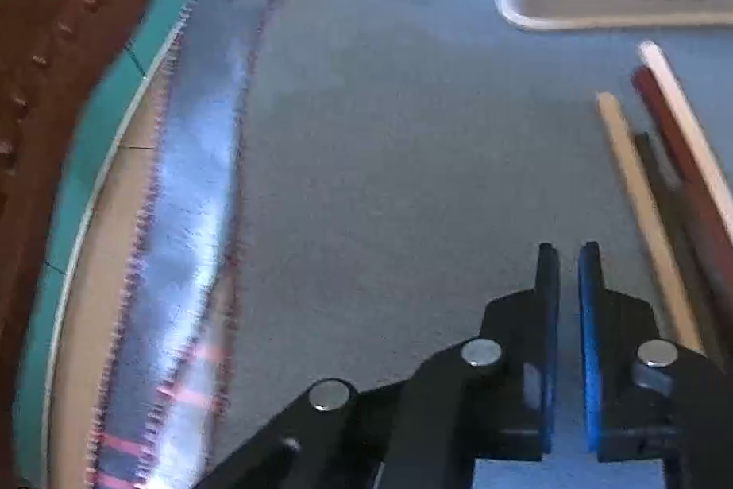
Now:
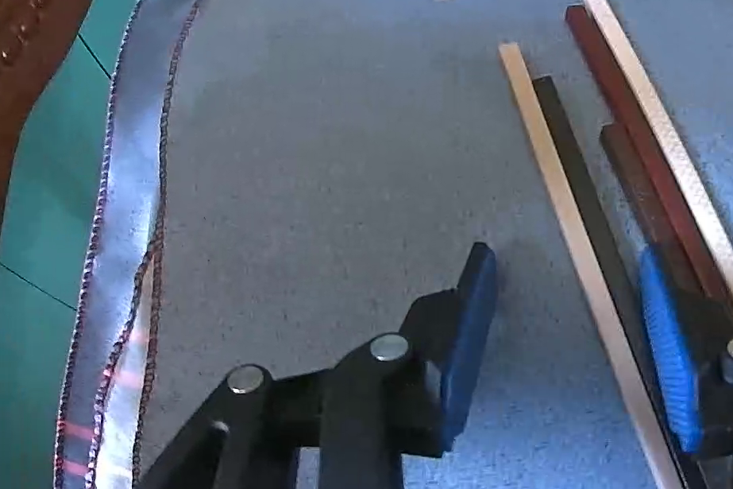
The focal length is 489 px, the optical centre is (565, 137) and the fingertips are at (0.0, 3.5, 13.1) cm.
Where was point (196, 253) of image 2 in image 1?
[271, 266]
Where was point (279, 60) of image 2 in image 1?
[364, 72]
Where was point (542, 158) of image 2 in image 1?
[641, 213]
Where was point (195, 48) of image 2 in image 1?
[273, 47]
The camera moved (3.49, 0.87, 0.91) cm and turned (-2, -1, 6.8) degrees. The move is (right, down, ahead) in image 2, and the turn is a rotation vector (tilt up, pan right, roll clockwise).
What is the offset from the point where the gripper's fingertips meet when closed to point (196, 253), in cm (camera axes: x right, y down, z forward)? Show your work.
Match in image 1: (271, 266)
Lens distortion: too large to triangulate
Depth by eye ≈ 11.5 cm
Right of the camera ≈ -11.3 cm
Down from the camera ≈ 3.6 cm
From the fingertips = (right, down, depth) - fingertips = (-11.3, 3.6, 11.5) - (0.0, 3.5, 13.1) = (-11.3, 0.1, -1.6) cm
Between the fingers? no
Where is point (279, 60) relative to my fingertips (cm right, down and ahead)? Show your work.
Match in image 1: (364, 72)
Lens distortion: too large to triangulate
Depth by eye ≈ 16.2 cm
Right of the camera ≈ -10.9 cm
Down from the camera ≈ -2.9 cm
From the fingertips = (right, down, depth) - fingertips = (-10.9, -2.9, 16.2) - (0.0, 3.5, 13.1) = (-10.9, -6.4, 3.1) cm
Between the fingers? no
